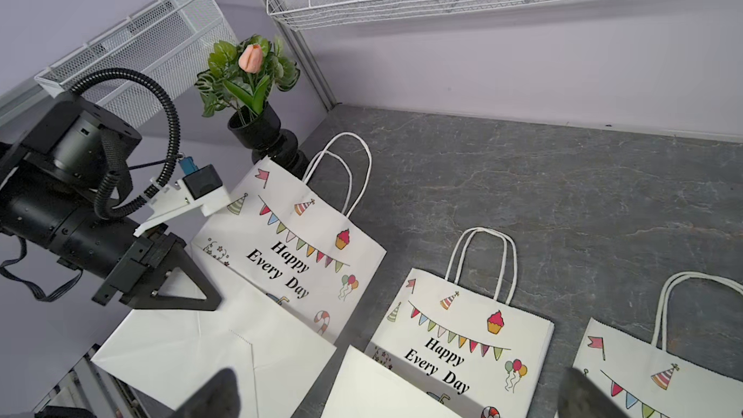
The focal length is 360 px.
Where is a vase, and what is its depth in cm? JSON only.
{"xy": [270, 142], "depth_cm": 73.5}
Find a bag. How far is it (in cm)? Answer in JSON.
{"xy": [278, 236], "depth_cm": 42.3}
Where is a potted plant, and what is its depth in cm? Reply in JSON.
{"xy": [252, 65], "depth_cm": 61.2}
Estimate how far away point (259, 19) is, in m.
0.848
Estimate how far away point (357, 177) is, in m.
0.759
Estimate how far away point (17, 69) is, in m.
0.567
